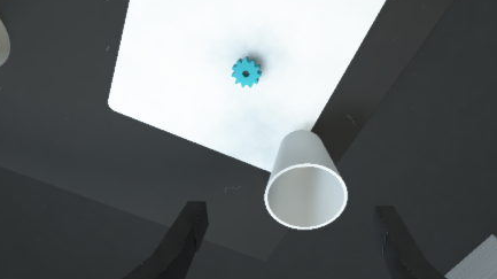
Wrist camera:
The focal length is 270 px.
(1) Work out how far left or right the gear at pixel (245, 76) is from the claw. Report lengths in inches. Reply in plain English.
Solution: Measured sideways from the fingers, the position of the gear at pixel (245, 76) is 2 in left.
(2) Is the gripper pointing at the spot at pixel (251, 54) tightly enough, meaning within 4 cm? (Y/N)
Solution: N
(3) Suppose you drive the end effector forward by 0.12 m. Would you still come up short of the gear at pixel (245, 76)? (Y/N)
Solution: Y
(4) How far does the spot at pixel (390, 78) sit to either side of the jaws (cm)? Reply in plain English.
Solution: The side-to-side move that centers the gripper on the spot at pixel (390, 78) is 12 cm right.
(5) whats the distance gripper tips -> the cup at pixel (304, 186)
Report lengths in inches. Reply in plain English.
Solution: The distance separating the cup at pixel (304, 186) from the fingertips is 10 in.
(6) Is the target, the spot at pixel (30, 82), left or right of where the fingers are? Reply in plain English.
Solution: With respect to the fingers, the spot at pixel (30, 82) is located on the left.
